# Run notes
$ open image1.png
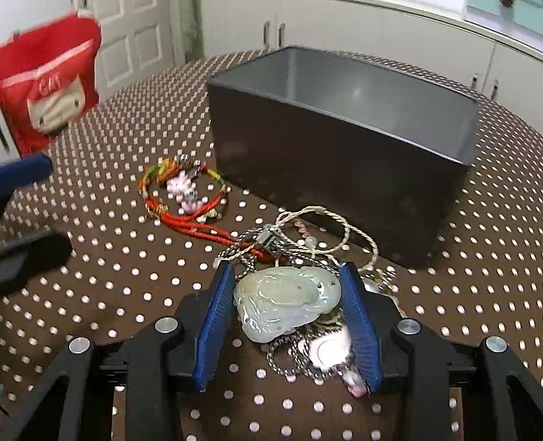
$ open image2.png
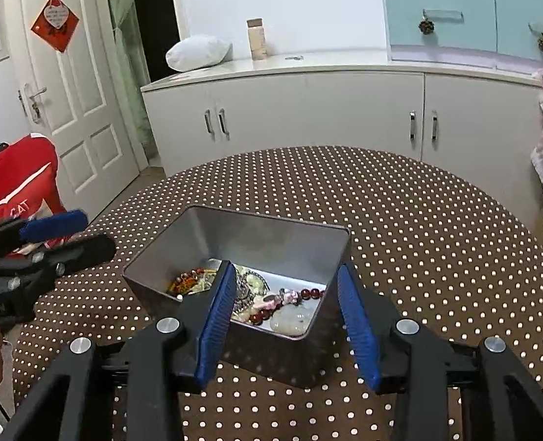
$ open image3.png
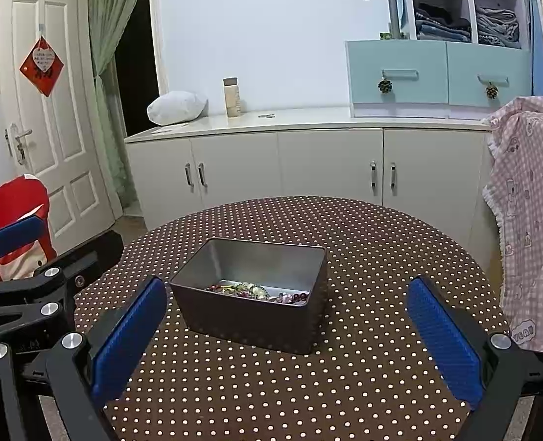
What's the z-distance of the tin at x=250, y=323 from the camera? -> 27.2 cm
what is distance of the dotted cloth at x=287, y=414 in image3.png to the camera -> 21.6 cm
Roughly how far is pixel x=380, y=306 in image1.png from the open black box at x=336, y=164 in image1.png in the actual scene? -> 6.9 cm
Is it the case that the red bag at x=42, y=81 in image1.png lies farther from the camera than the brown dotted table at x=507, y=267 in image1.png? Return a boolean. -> True
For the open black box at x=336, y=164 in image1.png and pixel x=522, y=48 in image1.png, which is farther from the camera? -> Pixel x=522, y=48 in image1.png
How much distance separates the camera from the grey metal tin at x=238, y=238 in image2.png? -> 25.8 cm
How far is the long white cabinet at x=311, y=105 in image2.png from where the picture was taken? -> 93.6 cm
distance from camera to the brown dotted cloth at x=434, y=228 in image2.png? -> 27.9 cm
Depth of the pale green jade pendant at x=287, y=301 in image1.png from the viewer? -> 11.5 cm
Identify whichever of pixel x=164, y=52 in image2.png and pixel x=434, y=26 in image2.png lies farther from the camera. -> Pixel x=164, y=52 in image2.png
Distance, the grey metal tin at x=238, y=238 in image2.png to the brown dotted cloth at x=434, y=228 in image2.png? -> 19.5 cm
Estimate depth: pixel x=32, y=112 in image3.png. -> 135.7 cm
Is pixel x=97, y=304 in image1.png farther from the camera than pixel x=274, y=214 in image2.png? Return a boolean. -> False
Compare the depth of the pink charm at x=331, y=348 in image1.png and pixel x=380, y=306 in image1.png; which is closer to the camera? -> Pixel x=380, y=306 in image1.png
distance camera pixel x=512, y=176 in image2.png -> 75.5 cm
